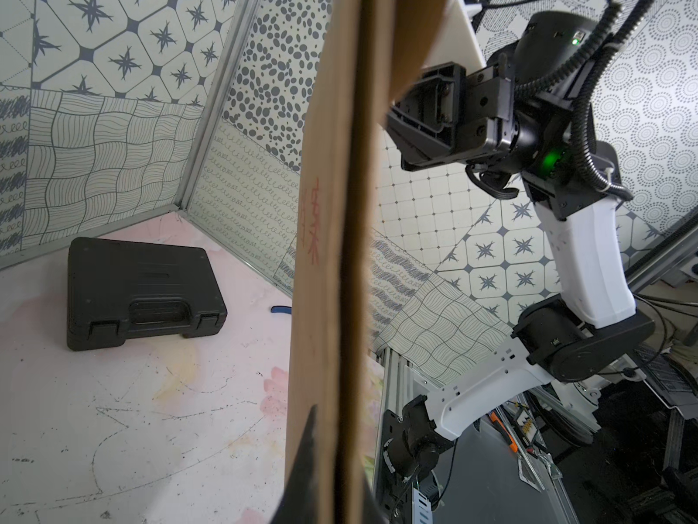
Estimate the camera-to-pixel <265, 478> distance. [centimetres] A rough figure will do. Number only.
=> 45
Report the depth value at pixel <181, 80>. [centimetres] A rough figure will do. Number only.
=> 60
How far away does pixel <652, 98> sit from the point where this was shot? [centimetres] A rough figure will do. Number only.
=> 58
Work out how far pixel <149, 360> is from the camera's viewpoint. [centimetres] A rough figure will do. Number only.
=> 47
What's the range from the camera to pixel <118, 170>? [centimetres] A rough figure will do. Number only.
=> 58
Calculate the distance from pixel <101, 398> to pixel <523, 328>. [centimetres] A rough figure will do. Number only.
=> 62
